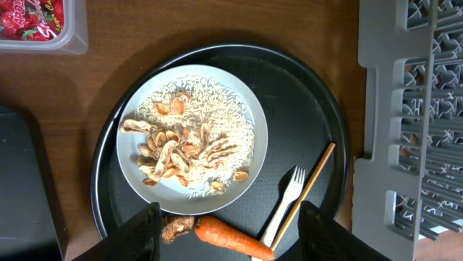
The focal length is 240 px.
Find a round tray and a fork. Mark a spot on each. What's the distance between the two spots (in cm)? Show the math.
Round tray: pixel (291, 91), depth ≈ 34.4 cm
Fork: pixel (293, 191), depth ≈ 35.5 cm
Offset in the image plane ≈ 14.8 cm
Depth offset = 35.5 - 34.4 = 1.1 cm
Straight-line distance = sqrt(offset in the image plane^2 + depth offset^2) = sqrt(14.8^2 + 1.1^2) = 14.8 cm
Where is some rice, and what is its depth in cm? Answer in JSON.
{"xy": [215, 108], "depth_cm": 29.9}
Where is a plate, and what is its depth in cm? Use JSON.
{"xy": [168, 193], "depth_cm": 30.1}
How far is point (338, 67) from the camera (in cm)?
36.9
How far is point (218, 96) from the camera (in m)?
0.303
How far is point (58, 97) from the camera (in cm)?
25.7
